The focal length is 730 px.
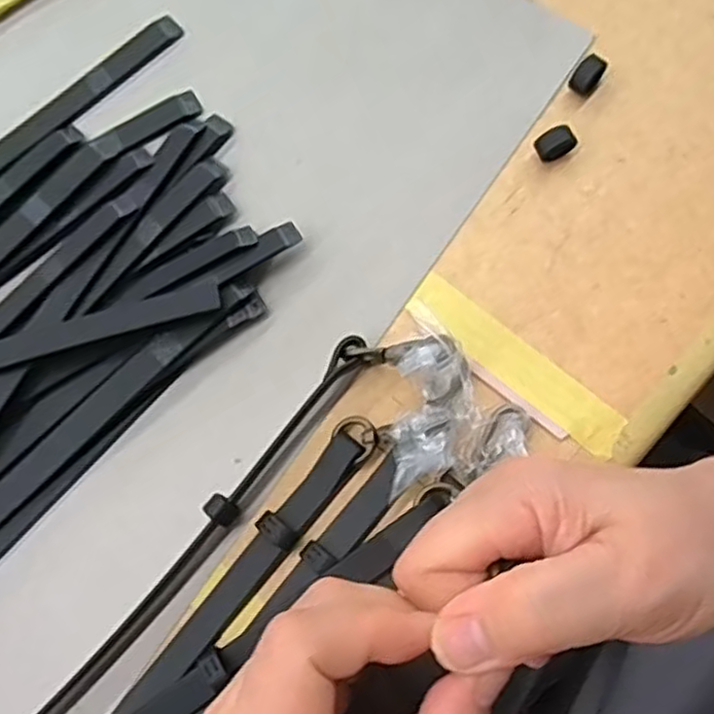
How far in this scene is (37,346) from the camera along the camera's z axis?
14.22 inches

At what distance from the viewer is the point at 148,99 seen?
414 millimetres

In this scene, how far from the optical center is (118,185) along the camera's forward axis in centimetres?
39.2

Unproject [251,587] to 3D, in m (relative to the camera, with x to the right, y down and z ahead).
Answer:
(-0.048, 0.108, 0.331)

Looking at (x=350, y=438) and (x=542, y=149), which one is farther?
(x=542, y=149)

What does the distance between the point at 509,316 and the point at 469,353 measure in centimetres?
2.8

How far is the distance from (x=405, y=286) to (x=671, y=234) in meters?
0.137

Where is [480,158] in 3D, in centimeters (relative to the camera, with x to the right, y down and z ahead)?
(6.6, -10.2, 39.1)

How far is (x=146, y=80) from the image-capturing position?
41.8 cm

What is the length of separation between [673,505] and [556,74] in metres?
0.270

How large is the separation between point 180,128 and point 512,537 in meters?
0.296

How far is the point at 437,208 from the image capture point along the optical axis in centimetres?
38.3

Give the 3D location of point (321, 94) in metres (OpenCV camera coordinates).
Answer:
(-0.018, -0.139, 0.410)

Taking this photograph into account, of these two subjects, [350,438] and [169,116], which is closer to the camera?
[350,438]

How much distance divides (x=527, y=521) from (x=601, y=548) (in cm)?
2.3

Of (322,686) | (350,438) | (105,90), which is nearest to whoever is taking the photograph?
(322,686)

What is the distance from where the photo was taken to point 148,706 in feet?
1.051

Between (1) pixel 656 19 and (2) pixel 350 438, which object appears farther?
(1) pixel 656 19

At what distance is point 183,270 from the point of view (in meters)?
0.371

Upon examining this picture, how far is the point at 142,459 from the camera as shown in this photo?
358 mm

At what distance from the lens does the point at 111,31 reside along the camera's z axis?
0.423 meters

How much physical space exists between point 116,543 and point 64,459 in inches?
1.93

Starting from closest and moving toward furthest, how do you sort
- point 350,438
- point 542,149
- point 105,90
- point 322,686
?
point 322,686 < point 350,438 < point 542,149 < point 105,90
